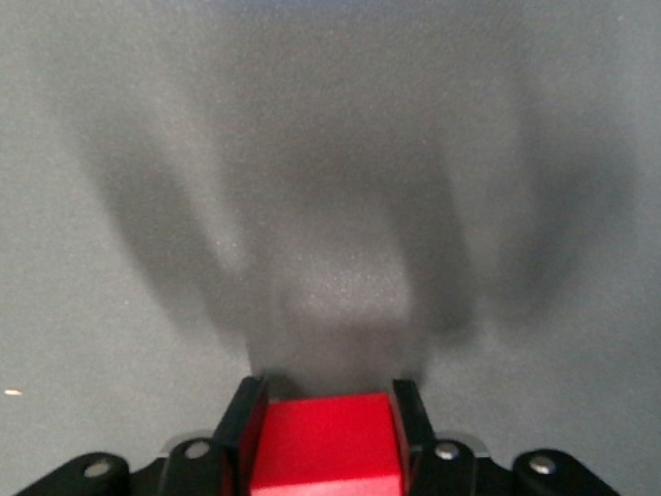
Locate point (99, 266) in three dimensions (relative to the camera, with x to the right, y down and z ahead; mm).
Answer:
(-64, 5, 151)

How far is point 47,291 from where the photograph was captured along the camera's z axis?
0.505ft

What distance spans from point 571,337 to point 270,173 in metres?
0.098

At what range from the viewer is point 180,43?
12.9cm

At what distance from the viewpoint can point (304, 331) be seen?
0.156 metres

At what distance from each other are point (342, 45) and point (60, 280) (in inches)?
3.96

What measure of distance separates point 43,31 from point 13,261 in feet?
0.206

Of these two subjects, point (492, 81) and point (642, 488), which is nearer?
point (492, 81)

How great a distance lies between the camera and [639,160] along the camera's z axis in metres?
0.134

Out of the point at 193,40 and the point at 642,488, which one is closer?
the point at 193,40

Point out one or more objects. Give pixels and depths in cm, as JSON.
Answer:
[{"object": "red cube", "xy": [326, 460], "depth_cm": 12.3}]

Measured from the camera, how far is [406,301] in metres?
0.151

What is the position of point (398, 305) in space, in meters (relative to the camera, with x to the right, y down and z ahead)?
(0.019, 0.016, 0.152)

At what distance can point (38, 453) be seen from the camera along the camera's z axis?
6.85 inches

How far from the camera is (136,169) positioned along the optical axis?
5.54 inches

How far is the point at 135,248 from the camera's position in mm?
148

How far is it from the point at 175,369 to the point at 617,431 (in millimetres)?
137

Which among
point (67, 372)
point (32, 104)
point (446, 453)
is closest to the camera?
point (446, 453)
